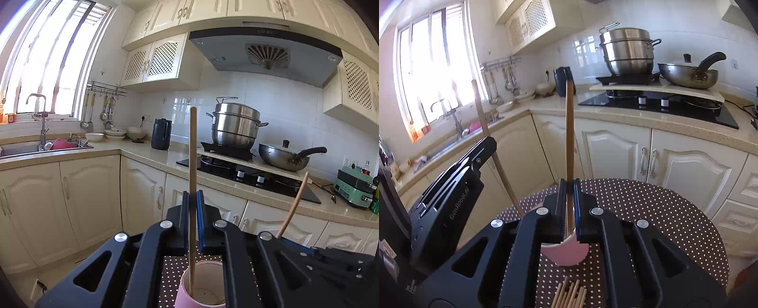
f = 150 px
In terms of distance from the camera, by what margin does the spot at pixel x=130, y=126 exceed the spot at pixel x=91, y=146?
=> about 72.0 cm
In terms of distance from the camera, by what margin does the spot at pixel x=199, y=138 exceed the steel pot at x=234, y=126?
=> about 52.8 cm
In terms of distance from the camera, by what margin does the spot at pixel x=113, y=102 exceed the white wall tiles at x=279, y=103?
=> about 36.2 cm
